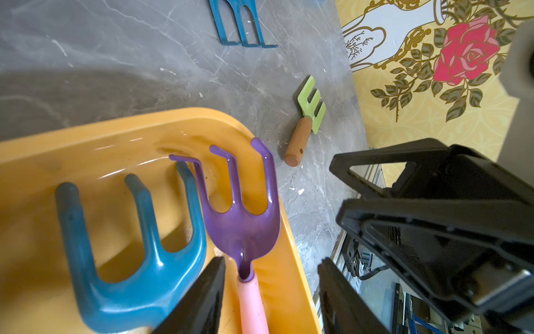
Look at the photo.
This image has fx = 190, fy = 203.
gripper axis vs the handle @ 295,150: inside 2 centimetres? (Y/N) N
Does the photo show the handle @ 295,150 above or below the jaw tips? above
